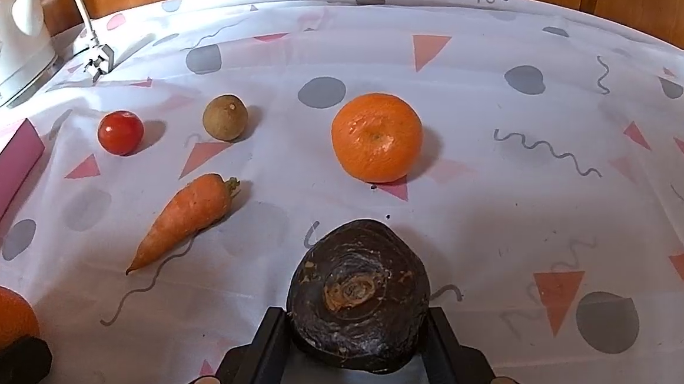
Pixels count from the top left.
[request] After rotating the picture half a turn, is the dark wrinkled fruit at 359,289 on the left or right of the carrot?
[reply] left
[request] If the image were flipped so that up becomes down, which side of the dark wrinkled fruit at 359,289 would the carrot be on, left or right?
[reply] left
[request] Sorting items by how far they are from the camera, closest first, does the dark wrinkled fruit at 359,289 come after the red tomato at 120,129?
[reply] no
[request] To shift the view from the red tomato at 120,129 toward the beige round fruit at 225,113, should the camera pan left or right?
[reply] right
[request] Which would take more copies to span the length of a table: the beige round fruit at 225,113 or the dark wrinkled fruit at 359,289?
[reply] the beige round fruit
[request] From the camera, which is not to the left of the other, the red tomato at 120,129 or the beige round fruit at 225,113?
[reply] the beige round fruit
